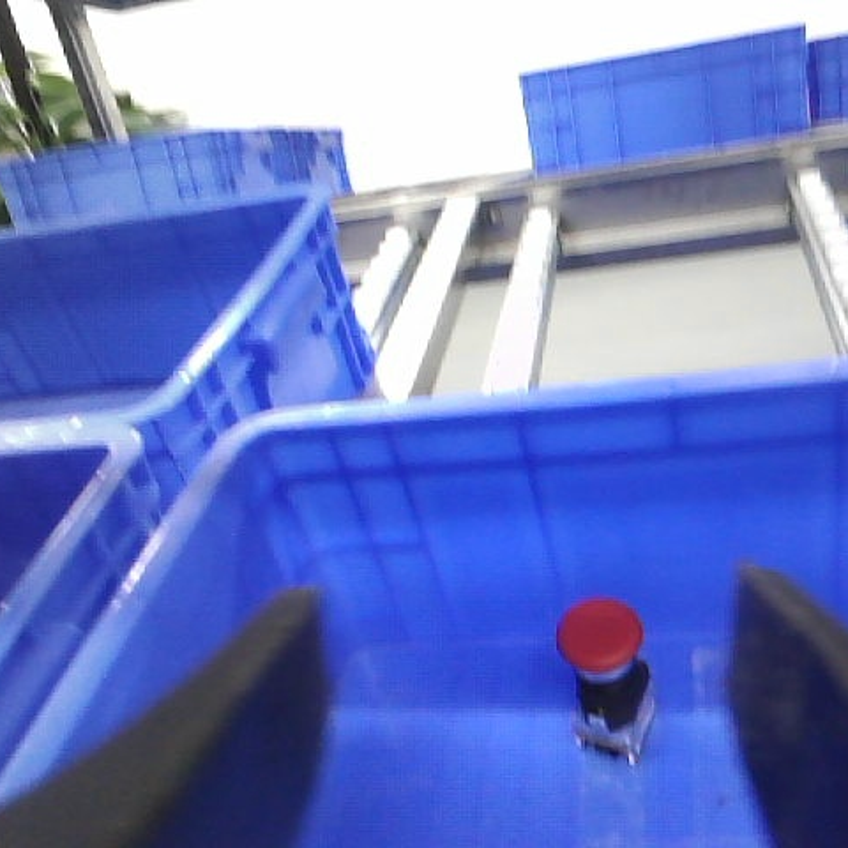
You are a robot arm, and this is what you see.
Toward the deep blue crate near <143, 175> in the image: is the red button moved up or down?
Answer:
up
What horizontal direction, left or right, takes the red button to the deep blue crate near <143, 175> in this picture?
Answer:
left
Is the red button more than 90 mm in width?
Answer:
no
